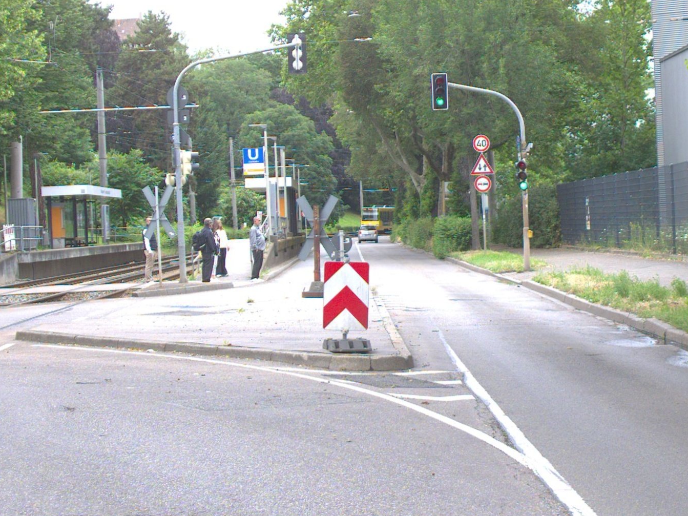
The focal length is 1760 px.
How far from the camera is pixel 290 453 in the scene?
1197cm

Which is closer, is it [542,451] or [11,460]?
[11,460]

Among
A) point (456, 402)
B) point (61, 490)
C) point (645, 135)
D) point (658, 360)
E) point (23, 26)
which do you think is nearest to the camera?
point (61, 490)

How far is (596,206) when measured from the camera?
2615 inches

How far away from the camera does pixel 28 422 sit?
45.1 ft

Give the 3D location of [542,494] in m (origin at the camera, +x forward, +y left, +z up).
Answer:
(10.25, -1.16, -1.37)

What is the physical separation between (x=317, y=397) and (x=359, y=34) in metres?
59.1

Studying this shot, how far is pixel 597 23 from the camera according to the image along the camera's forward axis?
71219mm

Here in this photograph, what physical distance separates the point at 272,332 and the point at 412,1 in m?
44.5

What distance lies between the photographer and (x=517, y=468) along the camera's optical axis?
1128 cm

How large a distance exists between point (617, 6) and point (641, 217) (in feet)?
69.2

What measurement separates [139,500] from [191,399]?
568cm

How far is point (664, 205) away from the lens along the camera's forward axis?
51.4 m

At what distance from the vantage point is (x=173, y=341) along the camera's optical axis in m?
21.1

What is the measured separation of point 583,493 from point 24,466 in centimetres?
356

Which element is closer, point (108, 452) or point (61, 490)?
point (61, 490)

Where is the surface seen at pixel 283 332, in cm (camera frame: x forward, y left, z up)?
(2318, 80, -97)

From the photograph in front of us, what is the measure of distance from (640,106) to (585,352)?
57.9 m

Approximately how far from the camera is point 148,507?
31.4ft

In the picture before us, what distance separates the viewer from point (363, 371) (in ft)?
60.7

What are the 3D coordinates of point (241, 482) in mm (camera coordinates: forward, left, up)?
(10539, 615, -1335)

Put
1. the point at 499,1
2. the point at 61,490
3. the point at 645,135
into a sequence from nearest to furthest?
the point at 61,490, the point at 499,1, the point at 645,135

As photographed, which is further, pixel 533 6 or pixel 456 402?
pixel 533 6
